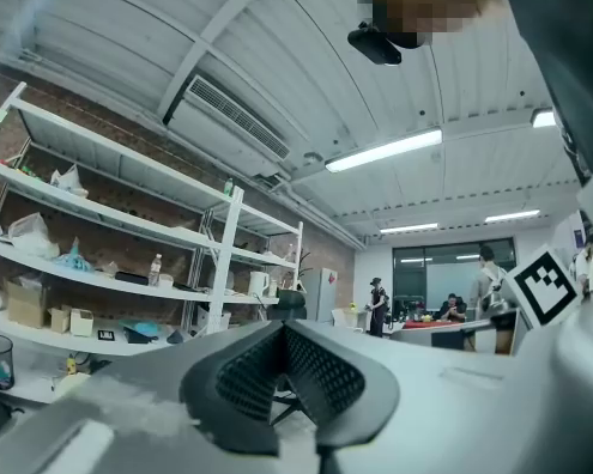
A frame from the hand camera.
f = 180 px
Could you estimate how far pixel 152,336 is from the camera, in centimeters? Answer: 95.7 cm
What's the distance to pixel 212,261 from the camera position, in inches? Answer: 73.4 in
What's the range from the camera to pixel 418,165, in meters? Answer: 2.134 m
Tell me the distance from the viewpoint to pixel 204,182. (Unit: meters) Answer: 1.862 m
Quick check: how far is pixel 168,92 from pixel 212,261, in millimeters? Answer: 1784 mm
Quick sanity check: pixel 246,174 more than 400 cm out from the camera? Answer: No
